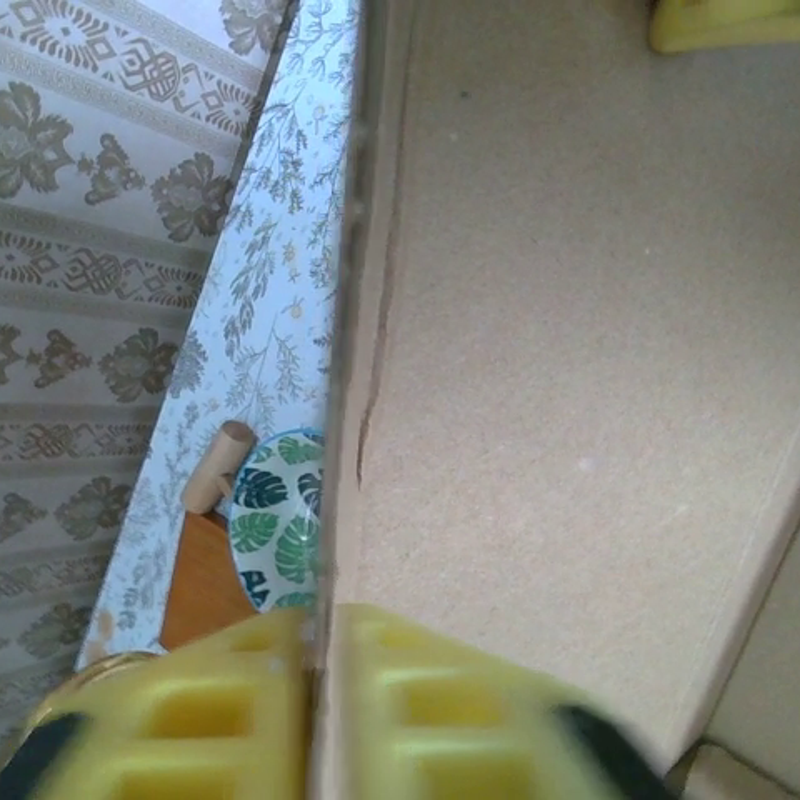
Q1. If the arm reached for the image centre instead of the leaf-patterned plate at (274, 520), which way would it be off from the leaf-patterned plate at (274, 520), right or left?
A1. right

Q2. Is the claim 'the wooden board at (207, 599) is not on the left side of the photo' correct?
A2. no

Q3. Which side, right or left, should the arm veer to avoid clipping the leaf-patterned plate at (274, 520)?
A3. right

